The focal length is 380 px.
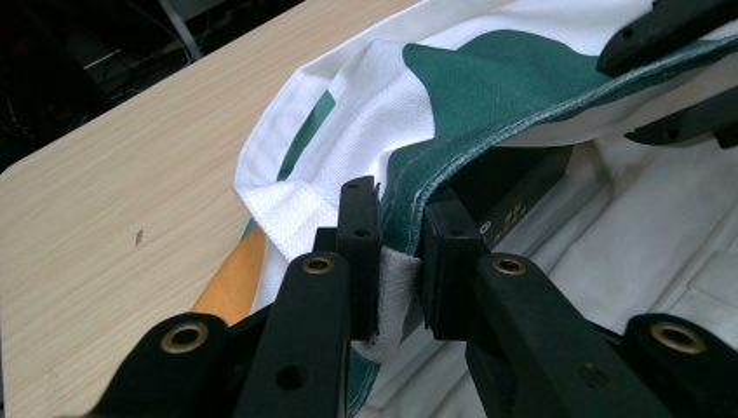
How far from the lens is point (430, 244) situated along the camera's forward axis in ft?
0.282

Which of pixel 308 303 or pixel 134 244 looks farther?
pixel 134 244

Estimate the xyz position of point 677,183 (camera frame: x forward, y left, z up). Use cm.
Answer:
(19.2, -15.8, 1.3)

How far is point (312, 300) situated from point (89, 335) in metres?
0.272

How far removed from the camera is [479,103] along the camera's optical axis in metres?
0.135

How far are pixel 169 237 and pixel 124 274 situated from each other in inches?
1.59

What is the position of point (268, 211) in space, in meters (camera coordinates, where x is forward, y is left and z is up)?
(0.123, 0.033, -0.001)

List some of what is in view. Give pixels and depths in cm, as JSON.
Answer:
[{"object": "table", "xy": [112, 175], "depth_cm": 35.6}, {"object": "black box", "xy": [512, 180], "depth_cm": 19.2}, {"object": "orange strip", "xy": [235, 281], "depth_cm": 21.4}]

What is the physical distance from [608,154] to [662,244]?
0.254 feet

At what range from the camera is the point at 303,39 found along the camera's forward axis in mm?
434

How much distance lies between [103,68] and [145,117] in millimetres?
1854

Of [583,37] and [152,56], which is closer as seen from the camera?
[583,37]

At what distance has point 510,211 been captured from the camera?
207 millimetres

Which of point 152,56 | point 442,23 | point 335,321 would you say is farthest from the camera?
point 152,56

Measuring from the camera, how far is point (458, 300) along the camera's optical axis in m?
0.083

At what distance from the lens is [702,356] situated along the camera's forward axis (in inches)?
2.14

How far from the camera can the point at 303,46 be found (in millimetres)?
426

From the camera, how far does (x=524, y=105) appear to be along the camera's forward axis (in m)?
0.136
